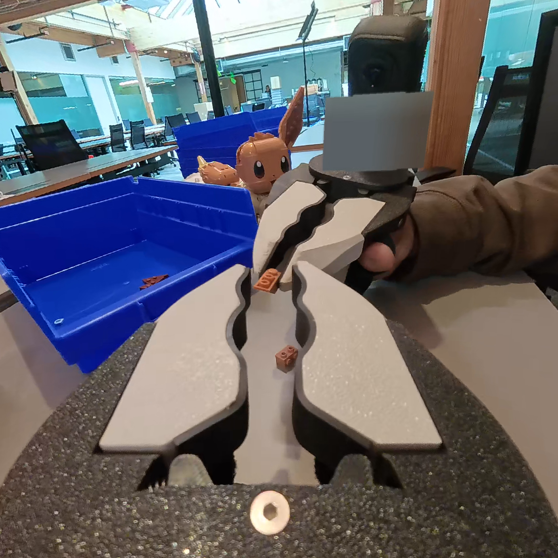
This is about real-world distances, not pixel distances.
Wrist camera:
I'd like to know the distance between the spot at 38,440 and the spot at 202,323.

1.7 in

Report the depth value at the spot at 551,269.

12.2 in

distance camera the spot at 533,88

27.4 in

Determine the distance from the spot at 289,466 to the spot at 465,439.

5.5 in

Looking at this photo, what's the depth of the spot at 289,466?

7.0 in

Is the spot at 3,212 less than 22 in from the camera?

yes

